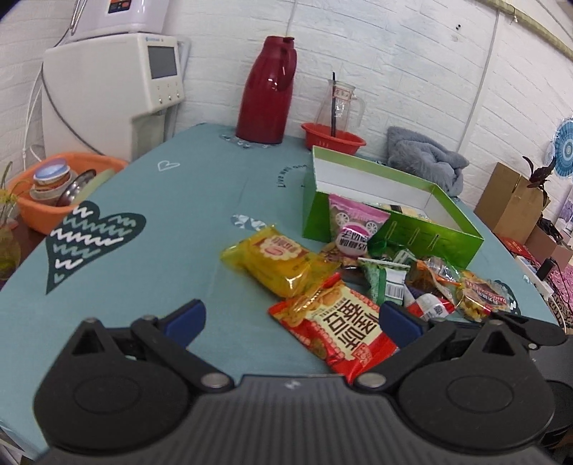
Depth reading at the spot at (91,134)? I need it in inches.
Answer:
21.0
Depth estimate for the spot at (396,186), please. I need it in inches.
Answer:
20.1
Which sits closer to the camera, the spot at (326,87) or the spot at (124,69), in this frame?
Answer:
spot at (124,69)
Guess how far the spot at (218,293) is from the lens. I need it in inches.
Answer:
9.5
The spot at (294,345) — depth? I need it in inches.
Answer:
8.4
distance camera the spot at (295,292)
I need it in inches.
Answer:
8.8
